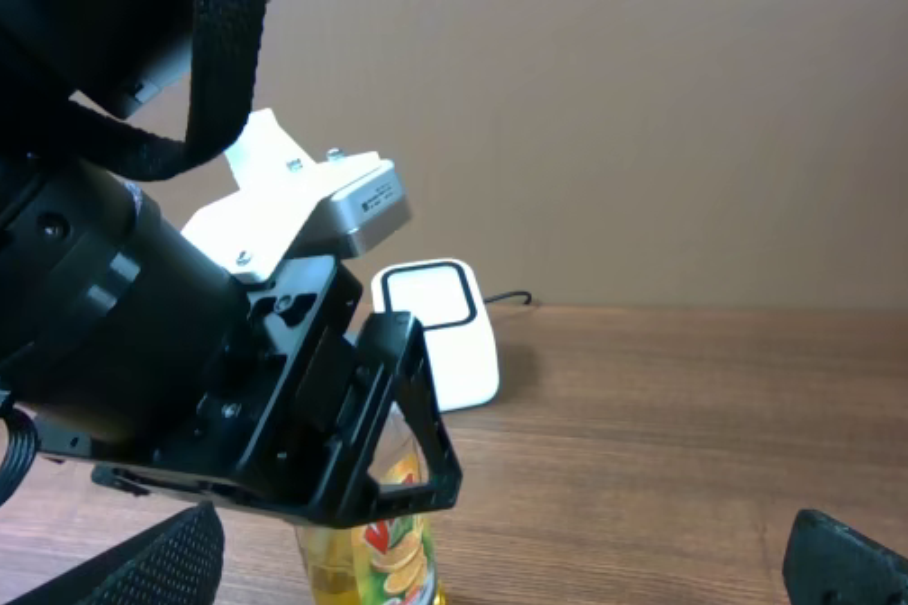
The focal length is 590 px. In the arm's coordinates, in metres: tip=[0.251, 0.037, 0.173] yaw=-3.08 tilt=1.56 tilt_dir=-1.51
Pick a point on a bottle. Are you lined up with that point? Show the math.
Bottle: at (372, 568)
Spot straight below the gripper: below the picture
Gap right in the picture ≈ -0.063 m
Gap up in the picture ≈ 0.104 m
Picture right, in the arm's axes = (cos(yaw), sin(yaw)) = (cos(-3.08), sin(-3.08)) = (-0.998, -0.062)
Picture up, in the arm's axes = (-sin(yaw), cos(yaw)) = (0.062, -0.998)
Move = gap right × picture right + gap up × picture up = -0.063 × (-0.998, -0.062) + 0.104 × (0.062, -0.998) = (0.069, -0.100) m
New position = tip + move = (0.251, 0.037) + (0.069, -0.100) = (0.320, -0.063) m
Distance to move = √(0.069² + (-0.100)²) = 0.121 m
Lined up (within 0.02 m)? 0.121 ≥ 0.02, so no
